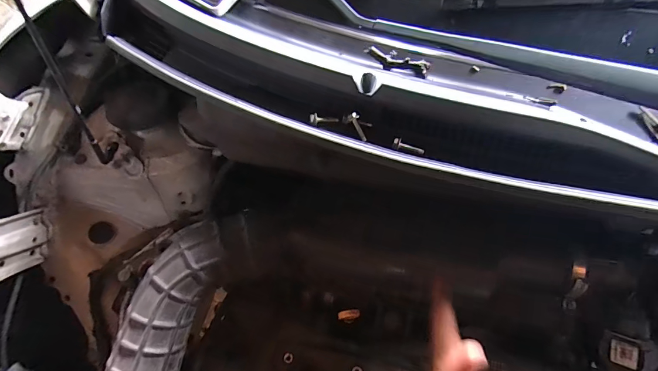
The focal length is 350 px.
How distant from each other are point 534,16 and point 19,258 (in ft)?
2.269

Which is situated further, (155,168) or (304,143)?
(155,168)

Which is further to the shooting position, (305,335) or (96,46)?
(96,46)

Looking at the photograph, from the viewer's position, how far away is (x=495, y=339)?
1.347 ft

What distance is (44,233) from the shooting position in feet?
1.637

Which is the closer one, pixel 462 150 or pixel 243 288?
pixel 462 150

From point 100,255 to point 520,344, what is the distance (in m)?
0.579

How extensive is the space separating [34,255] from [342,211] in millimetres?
442

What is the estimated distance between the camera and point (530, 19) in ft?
1.164

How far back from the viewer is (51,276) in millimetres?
513

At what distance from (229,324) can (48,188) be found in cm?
33.4

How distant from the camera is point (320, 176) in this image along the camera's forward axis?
0.395m

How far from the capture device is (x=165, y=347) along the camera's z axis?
1.148 ft

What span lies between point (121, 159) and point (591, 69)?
54.1 cm

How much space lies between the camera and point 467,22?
0.367m

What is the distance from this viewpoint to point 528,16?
0.354 meters

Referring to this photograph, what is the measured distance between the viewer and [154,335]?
345mm

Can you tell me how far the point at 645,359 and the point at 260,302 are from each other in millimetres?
385

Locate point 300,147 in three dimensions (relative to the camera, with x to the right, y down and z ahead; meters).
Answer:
(-0.032, -0.043, 0.395)

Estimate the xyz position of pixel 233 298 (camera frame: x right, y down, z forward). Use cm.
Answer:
(-11.9, 14.0, 43.5)

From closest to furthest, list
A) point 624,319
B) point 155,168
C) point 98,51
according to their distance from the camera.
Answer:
point 624,319 → point 155,168 → point 98,51

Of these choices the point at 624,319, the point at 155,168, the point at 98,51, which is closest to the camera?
the point at 624,319

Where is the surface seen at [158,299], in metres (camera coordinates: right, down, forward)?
(-0.172, 0.115, 0.354)
